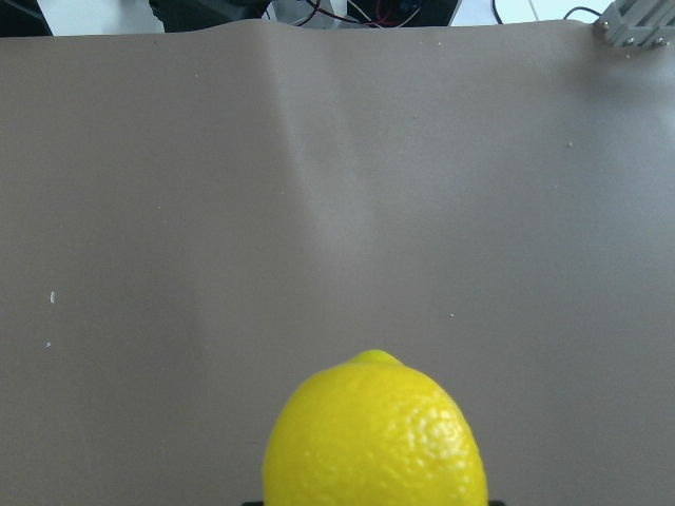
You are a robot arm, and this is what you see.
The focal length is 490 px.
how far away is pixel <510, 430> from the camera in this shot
Somewhere near 0.315 meters.
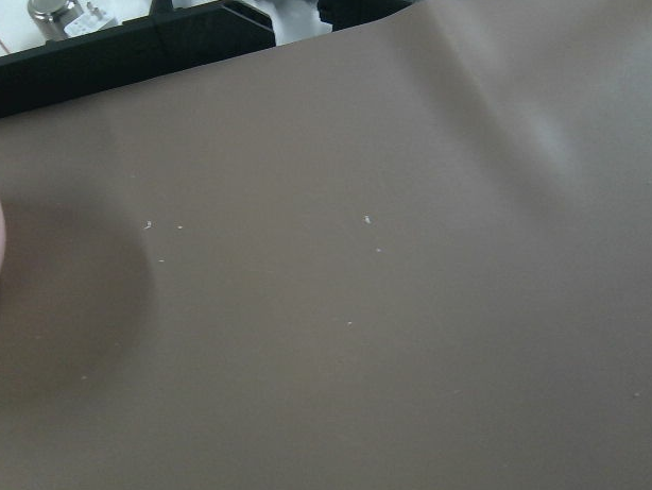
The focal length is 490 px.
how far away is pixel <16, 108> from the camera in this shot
Somewhere near 0.444 meters.
